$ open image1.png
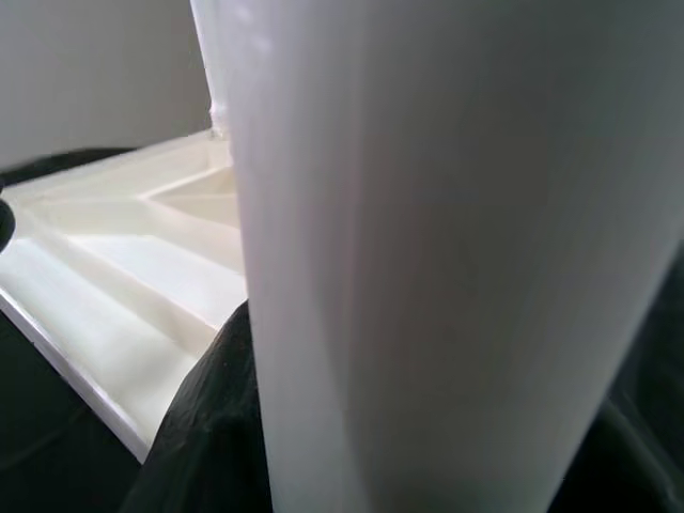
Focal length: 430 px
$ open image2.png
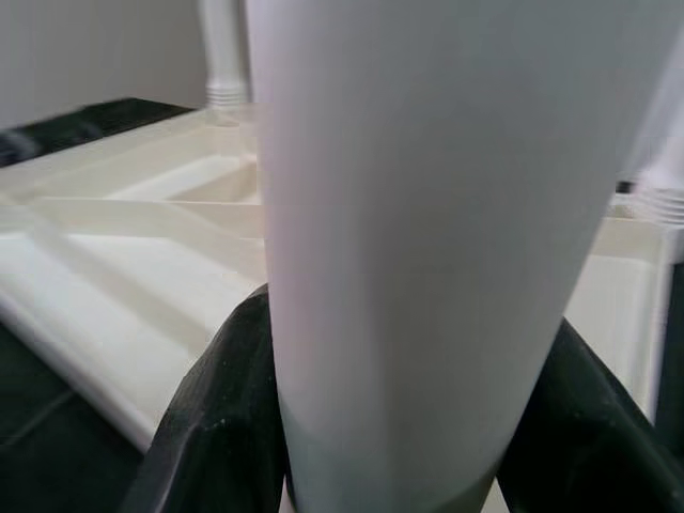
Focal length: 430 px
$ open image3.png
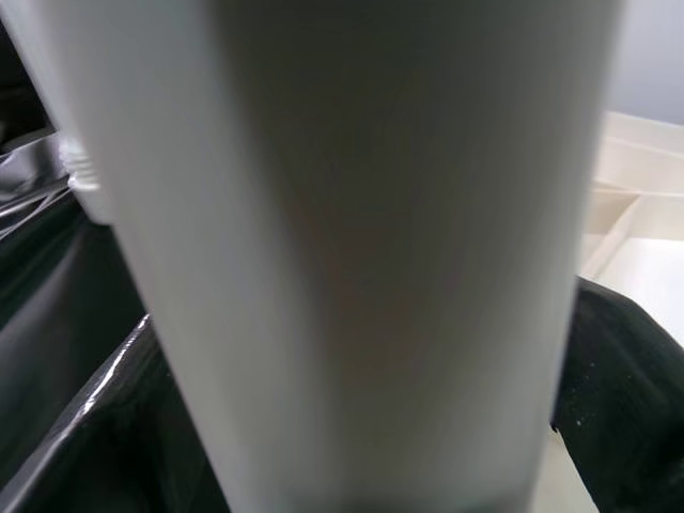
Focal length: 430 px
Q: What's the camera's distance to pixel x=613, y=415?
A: ~63 mm
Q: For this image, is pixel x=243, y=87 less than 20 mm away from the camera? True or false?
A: false
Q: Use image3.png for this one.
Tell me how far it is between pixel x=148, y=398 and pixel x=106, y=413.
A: ~5 mm
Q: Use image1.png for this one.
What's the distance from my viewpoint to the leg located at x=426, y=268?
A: ~51 mm
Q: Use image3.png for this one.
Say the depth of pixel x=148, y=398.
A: ~60 mm
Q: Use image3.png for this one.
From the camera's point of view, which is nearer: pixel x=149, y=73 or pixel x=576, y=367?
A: pixel x=149, y=73
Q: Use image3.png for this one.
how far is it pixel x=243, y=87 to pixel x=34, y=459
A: ~53 mm
